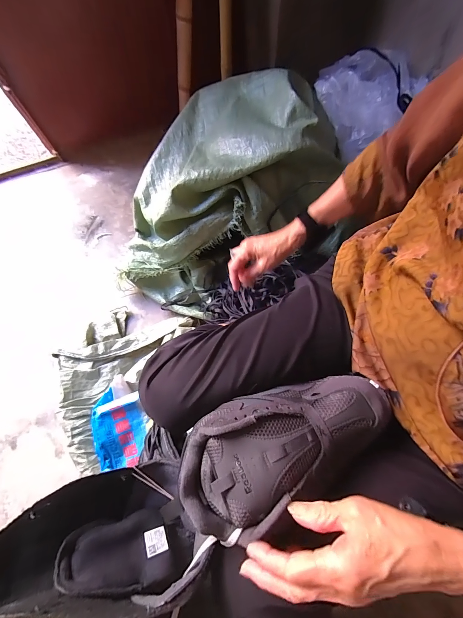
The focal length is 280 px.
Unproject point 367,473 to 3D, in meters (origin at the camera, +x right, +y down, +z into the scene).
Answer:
(0.152, 0.183, 0.314)

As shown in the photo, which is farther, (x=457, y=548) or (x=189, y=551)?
(x=189, y=551)

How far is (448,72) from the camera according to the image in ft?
0.915

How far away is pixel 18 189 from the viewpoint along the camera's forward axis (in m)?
1.022

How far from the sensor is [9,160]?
3.650ft

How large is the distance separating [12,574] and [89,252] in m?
0.823

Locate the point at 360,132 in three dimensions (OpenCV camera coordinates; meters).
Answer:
(0.302, -0.412, 0.657)

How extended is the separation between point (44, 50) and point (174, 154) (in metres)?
0.515

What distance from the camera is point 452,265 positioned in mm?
264

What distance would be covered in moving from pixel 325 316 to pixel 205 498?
0.245m

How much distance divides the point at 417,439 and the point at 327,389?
0.108 m

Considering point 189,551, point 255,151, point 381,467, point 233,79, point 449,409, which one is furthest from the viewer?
point 233,79

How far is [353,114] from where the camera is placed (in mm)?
634

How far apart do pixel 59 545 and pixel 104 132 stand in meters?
1.304

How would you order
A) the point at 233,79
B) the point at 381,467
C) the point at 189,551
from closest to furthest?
the point at 381,467
the point at 189,551
the point at 233,79

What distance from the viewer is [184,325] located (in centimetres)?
77.3

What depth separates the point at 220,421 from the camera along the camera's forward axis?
28.7cm

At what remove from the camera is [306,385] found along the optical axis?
0.356m

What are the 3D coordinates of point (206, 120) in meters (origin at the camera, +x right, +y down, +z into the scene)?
(-0.067, -0.499, 0.745)

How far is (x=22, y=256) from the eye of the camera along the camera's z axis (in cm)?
90.4

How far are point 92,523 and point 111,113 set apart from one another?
51.19 inches

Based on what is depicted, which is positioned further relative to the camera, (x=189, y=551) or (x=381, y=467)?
(x=189, y=551)
